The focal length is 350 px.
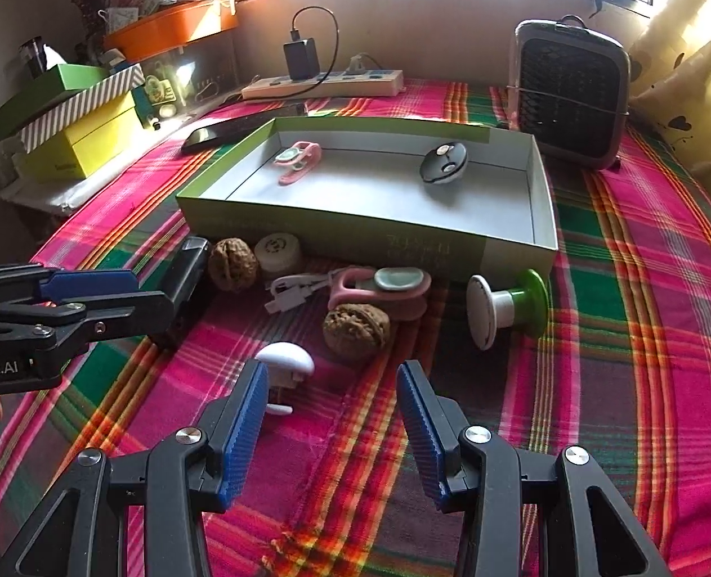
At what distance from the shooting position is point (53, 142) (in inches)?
13.88

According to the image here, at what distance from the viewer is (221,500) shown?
62 millimetres

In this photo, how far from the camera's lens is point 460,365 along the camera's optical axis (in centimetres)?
15.2

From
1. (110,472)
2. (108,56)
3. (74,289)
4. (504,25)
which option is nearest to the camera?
(110,472)

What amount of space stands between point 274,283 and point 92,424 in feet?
0.439

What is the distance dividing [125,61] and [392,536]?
0.795m

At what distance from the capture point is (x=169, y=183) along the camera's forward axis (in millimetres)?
319

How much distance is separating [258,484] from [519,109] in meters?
0.342

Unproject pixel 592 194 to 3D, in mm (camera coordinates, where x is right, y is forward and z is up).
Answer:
(203, 237, 78)

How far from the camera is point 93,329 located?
103 mm

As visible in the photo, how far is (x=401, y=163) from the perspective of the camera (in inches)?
10.95

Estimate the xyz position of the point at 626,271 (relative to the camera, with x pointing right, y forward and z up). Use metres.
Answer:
(0.179, 0.177, 0.010)

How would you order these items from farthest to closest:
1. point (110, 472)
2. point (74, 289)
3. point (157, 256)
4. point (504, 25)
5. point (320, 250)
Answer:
point (504, 25)
point (157, 256)
point (320, 250)
point (74, 289)
point (110, 472)

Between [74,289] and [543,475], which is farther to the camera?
[74,289]

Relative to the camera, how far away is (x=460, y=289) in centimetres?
18.2

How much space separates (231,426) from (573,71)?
336mm

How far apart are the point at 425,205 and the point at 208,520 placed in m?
0.226

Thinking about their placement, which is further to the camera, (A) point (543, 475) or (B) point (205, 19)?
(B) point (205, 19)

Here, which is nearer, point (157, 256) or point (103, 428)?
point (103, 428)

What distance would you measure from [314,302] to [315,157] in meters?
0.157

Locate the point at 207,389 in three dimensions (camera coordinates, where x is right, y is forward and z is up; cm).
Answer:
(-7.2, 15.4, -5.0)

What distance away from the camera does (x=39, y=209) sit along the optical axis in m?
0.403

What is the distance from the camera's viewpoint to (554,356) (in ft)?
0.486
